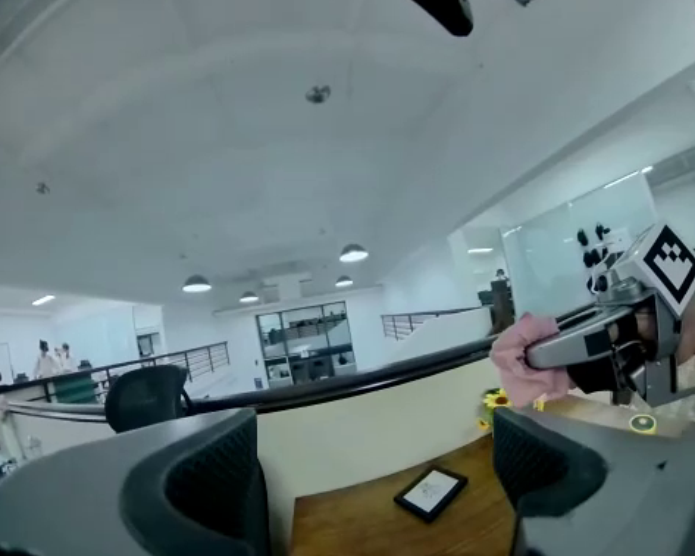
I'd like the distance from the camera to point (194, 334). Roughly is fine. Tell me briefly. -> 5.1 m from the camera.
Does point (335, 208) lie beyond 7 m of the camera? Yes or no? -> No
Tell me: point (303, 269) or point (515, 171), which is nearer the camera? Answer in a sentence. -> Pretty sure it's point (515, 171).
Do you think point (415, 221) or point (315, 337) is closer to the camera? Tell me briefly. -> Point (415, 221), it seems.
